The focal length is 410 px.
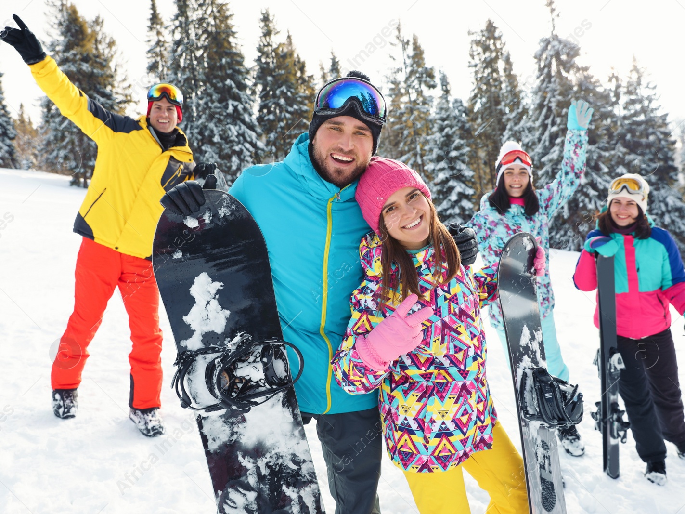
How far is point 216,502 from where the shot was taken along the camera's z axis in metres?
1.96

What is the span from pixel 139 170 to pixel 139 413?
5.96ft

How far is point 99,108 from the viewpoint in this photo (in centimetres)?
318

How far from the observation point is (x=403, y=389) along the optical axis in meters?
1.69

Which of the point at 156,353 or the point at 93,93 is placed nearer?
the point at 156,353

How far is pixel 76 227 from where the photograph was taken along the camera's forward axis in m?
3.06

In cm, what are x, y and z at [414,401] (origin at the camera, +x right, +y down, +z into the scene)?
(29, 58, 165)

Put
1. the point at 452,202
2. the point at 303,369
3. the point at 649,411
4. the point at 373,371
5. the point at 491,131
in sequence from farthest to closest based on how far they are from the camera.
1. the point at 491,131
2. the point at 452,202
3. the point at 649,411
4. the point at 303,369
5. the point at 373,371

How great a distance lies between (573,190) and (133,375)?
3.74 metres

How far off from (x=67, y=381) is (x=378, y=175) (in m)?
2.90

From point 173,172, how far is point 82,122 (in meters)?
0.70

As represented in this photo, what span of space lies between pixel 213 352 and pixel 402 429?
965 millimetres

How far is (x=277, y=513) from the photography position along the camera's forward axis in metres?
1.96

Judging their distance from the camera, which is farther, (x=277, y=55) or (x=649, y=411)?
(x=277, y=55)

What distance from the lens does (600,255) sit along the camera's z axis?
2.93 metres

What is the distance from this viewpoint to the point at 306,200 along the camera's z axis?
187 centimetres

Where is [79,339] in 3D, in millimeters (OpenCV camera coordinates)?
(-1902, 595, 3044)

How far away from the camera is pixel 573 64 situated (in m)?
17.2

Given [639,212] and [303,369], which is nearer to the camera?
[303,369]

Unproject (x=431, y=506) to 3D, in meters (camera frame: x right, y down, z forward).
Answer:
(0.35, 0.98, 1.62)

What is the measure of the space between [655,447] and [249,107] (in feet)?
58.9

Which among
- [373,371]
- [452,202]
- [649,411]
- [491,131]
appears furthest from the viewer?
[491,131]

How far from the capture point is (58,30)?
20396 mm
